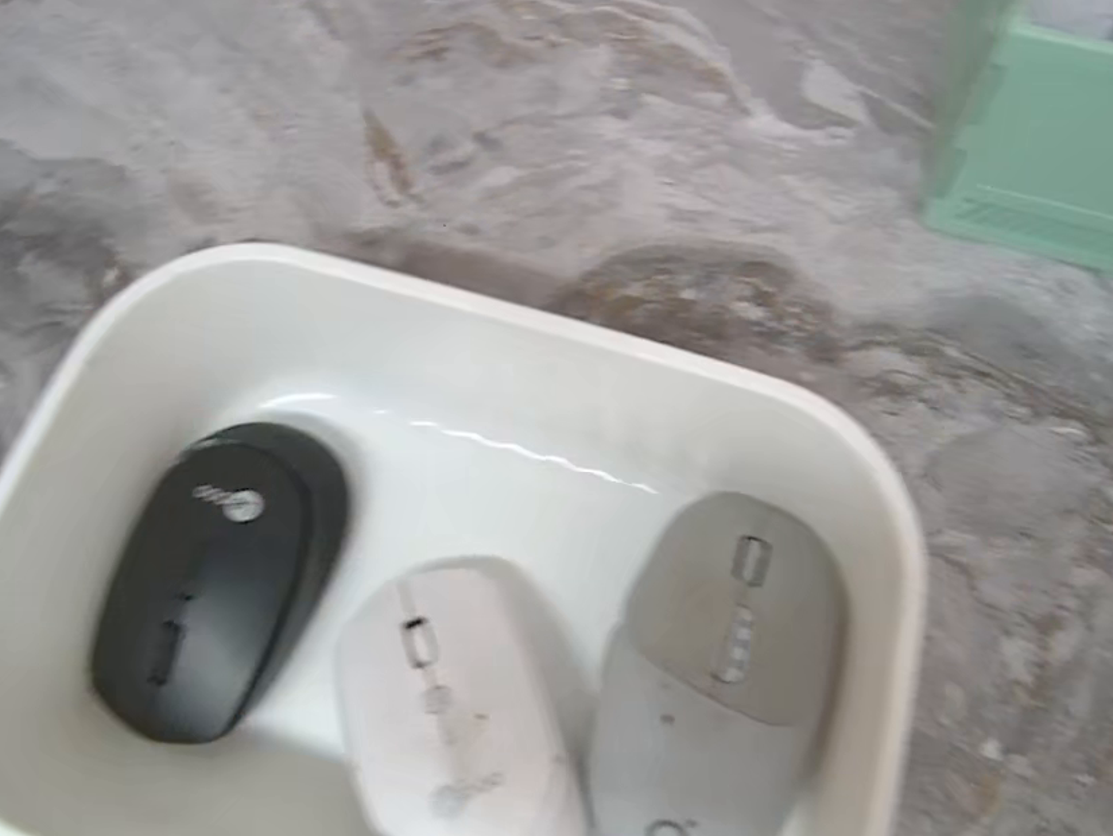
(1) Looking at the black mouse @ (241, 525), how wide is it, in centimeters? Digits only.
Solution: 6.0
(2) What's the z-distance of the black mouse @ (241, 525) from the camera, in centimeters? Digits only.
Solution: 27.7
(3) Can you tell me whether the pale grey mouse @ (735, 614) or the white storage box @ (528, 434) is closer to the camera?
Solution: pale grey mouse
